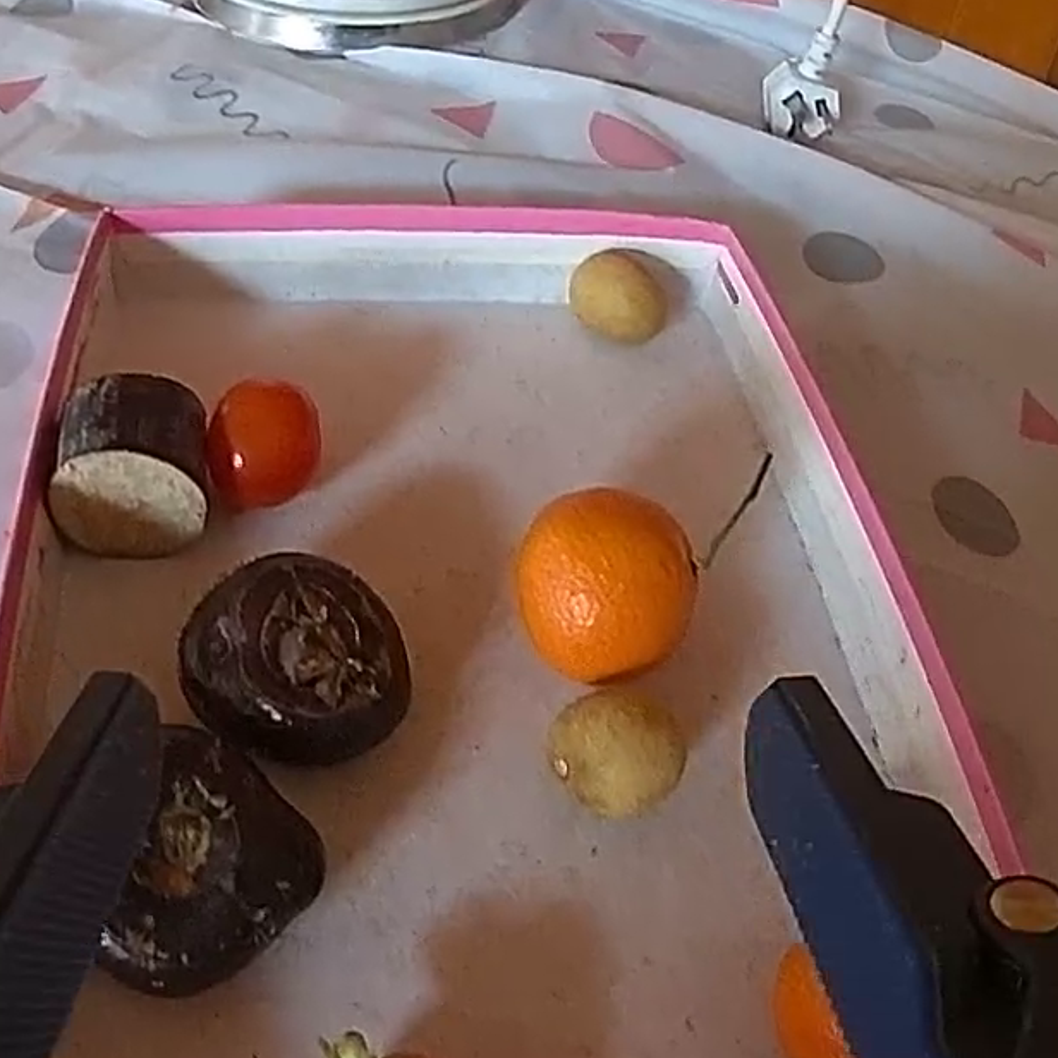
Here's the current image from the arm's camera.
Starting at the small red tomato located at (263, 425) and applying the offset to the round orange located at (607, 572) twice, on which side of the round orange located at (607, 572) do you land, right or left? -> Right.
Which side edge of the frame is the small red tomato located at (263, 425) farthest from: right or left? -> Right.
